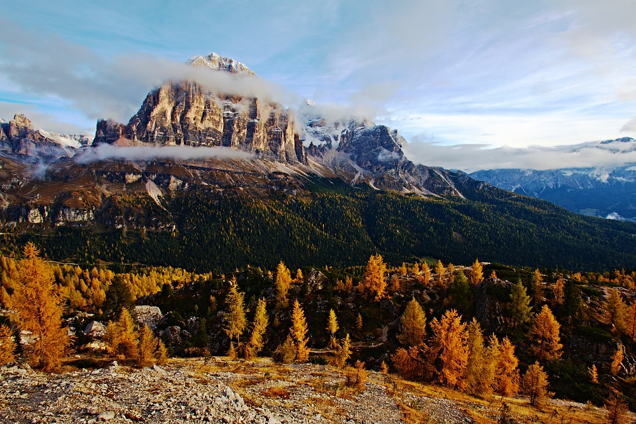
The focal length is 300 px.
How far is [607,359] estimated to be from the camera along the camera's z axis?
63750 mm

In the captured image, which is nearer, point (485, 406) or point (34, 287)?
point (34, 287)

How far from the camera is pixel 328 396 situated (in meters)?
36.8

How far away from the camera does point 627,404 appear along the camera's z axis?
4934 centimetres

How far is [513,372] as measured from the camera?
189ft

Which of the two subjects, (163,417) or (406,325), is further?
(406,325)

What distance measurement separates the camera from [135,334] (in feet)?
203

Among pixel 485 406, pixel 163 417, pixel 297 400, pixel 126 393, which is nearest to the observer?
pixel 163 417

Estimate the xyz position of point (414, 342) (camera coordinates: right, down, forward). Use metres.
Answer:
(20.63, 27.74, 64.00)

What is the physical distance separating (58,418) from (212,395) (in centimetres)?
1042

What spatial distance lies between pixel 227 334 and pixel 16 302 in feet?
168

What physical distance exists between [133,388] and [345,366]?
4509cm

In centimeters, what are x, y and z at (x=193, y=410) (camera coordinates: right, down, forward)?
(-950, 1521, 2298)

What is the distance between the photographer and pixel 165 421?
70.6 ft

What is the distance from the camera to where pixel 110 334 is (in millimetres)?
53844

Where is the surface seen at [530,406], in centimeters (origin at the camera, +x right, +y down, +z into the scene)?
(3284, 3004, 4644)

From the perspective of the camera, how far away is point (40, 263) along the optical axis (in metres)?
36.1

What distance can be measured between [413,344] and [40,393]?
196 ft

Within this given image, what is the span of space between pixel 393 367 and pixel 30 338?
210 feet

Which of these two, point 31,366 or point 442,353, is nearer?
point 31,366

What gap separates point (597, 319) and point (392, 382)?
6433cm

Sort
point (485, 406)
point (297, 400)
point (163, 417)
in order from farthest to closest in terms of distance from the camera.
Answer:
1. point (485, 406)
2. point (297, 400)
3. point (163, 417)

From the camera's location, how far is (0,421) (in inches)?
778
